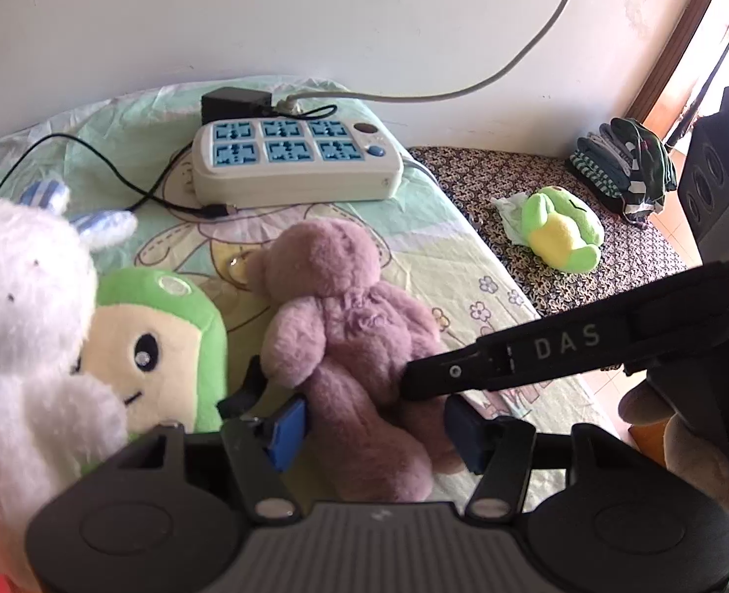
**The pink plush bear at (x=344, y=324) — depth? [centimeters] Return JSON.**
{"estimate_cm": 16.3}

**What is the distance between the camera and the cream power strip at (x=294, y=162)? [centimeters] Return JSON.**
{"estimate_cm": 25.3}

**Is it the case that the surface at (x=128, y=327) lies farther from the camera than the green frog plush at (x=561, y=227)? Return JSON.**
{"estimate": false}

**Compare the depth of the surface at (x=92, y=151) and the surface at (x=629, y=191); which is closer to the camera? Return JSON.**
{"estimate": "surface at (x=92, y=151)"}

**I want to know how far the surface at (x=571, y=359) is from the camera. [centimeters] Return JSON.**
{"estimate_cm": 9.1}

**Estimate the true distance between the cream power strip at (x=294, y=162) and the pink plush bear at (x=344, y=324). [centimeters] Return JSON.**
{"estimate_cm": 14.8}

**what's the real distance the surface at (x=128, y=327) to the green frog plush at (x=561, y=227)
[centimeters] Return JSON.**
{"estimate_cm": 54.5}

